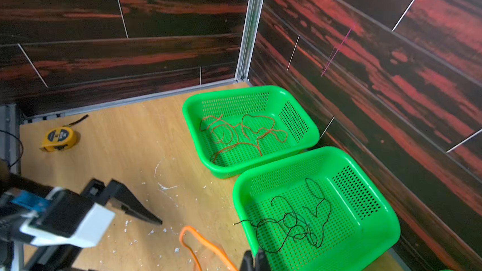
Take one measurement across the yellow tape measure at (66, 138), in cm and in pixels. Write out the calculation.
Real span ≈ 5.9 cm
Edge pixels: (62, 126), (70, 147)
Apparent span = √((70 − 62)² + (147 − 126)²) = 22 px
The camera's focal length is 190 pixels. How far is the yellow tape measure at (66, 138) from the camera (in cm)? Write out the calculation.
Depth = focal length × real span ÷ apparent span = 190 × 5.9 ÷ 22 = 51.0 cm
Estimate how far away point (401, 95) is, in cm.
40.9
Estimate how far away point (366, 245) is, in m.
0.44
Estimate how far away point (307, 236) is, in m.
0.48
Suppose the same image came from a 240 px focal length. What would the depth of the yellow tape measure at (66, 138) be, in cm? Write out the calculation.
Depth = focal length × real span ÷ apparent span = 240 × 5.9 ÷ 22 = 64.4 cm
